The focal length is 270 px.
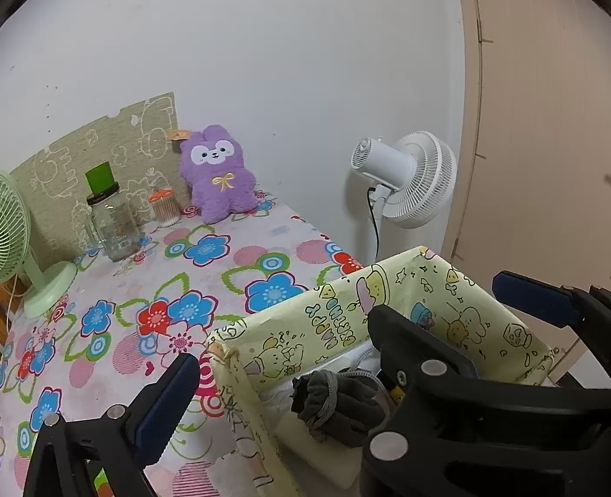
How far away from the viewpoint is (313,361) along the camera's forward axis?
0.211 m

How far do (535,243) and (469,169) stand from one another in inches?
16.49

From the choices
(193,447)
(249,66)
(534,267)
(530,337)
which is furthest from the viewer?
(534,267)

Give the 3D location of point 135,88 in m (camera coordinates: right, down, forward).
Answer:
(-0.365, -0.362, 0.416)

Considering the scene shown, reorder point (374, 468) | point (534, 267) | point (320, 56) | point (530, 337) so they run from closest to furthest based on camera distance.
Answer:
point (374, 468)
point (530, 337)
point (320, 56)
point (534, 267)

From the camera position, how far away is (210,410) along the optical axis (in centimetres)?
20.4

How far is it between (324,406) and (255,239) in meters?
0.336

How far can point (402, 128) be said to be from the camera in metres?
0.831

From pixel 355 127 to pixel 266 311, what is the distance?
73.0cm

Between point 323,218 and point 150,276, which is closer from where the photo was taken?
point 150,276

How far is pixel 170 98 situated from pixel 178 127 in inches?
2.97

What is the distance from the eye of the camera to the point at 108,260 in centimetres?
45.0

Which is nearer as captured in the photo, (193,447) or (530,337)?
(530,337)

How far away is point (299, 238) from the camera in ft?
1.423

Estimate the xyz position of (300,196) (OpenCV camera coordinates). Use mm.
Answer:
(-13, -152, 772)

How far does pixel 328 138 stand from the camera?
0.725 meters

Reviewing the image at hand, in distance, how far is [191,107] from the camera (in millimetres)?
509

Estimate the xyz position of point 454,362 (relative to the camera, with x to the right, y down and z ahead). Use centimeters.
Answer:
(4.0, 2.9, 5.9)

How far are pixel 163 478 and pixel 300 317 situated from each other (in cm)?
19.7

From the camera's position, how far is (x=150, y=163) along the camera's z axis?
1.700 feet

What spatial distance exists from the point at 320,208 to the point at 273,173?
0.200 metres

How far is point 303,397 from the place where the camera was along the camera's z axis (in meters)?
0.149
